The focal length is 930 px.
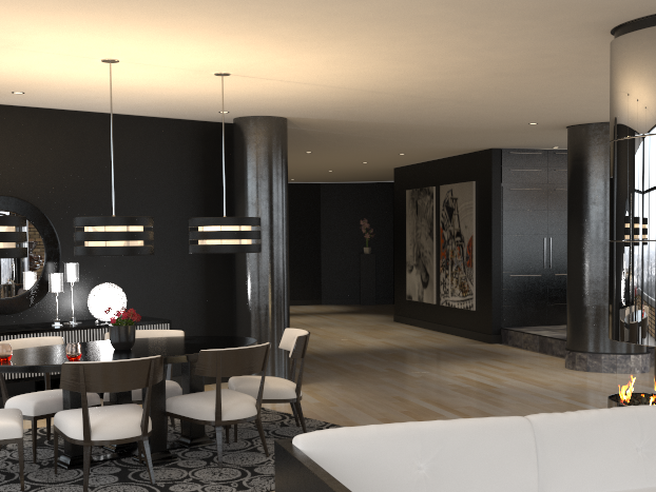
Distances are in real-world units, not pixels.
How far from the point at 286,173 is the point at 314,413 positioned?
2.67 m

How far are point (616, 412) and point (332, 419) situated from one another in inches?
163

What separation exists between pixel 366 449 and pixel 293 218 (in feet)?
56.8

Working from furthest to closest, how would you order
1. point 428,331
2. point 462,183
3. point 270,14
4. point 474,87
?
point 428,331, point 462,183, point 474,87, point 270,14

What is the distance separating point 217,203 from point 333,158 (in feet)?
16.3

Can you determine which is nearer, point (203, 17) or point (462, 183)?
point (203, 17)

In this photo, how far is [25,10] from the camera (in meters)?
4.93

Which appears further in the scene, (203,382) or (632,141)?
(203,382)

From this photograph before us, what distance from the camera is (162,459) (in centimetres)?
618

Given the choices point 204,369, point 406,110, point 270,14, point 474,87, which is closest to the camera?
point 270,14

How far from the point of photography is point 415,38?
577 cm

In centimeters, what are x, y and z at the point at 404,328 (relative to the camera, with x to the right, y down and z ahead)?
(127, 137, 1541)

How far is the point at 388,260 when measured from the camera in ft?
68.5

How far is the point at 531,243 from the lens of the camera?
1318cm

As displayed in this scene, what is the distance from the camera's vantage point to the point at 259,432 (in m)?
6.33

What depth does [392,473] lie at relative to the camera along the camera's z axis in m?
3.46

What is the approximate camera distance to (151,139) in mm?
9239

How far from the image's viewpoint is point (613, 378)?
981 centimetres

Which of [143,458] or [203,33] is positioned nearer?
[203,33]

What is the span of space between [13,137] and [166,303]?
2.19 meters

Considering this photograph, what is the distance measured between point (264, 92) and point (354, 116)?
1827 mm

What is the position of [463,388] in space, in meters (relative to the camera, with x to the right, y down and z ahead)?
(1.35, 1.43, 9.27)

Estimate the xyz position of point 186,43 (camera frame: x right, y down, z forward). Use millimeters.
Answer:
(-881, -1254, 5833)
